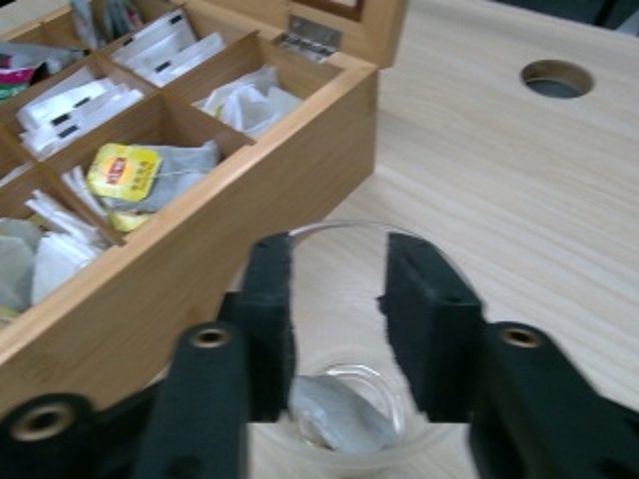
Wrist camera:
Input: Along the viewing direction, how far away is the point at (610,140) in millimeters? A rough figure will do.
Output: roughly 285 mm
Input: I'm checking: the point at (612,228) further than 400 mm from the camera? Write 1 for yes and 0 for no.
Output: 0
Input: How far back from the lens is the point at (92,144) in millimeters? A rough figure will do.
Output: roughly 206 mm
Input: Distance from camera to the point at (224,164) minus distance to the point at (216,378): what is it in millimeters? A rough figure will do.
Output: roughly 123 mm
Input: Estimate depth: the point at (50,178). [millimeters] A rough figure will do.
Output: roughly 191 mm
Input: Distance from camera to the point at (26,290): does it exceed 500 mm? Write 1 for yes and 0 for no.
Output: 0
